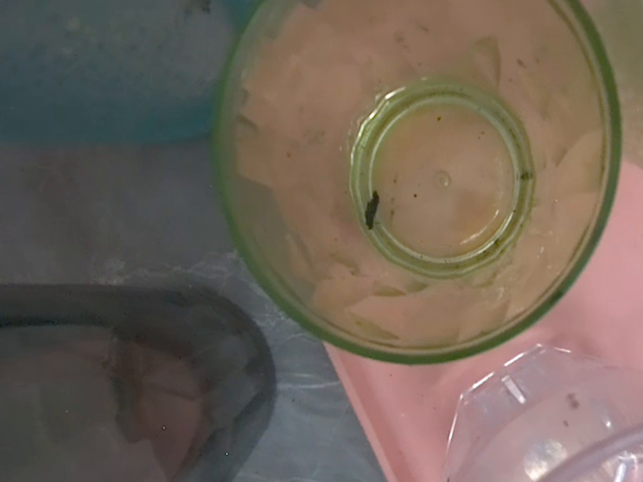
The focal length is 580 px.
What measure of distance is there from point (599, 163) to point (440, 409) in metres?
0.10

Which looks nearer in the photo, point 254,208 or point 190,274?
point 254,208

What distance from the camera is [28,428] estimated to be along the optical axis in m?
0.10

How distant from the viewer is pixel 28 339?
0.373 ft

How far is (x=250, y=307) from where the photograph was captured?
0.20m

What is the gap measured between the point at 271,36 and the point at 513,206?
88 millimetres

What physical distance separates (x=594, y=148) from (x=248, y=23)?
0.07 metres

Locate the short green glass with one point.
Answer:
(414, 140)

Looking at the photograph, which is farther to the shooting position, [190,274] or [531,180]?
[190,274]

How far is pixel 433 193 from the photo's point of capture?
0.18m

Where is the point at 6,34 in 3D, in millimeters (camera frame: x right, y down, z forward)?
(-45, -28, 103)

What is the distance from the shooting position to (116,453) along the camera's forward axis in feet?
0.38

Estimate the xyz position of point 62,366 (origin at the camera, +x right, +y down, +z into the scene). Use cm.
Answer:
(-4.5, 2.2, 11.5)

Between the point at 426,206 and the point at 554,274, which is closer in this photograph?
the point at 554,274

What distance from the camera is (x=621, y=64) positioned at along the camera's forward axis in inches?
3.49

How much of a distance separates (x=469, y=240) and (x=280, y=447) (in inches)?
3.65

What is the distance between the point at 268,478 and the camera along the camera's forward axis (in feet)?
0.66

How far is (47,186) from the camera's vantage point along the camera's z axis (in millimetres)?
221
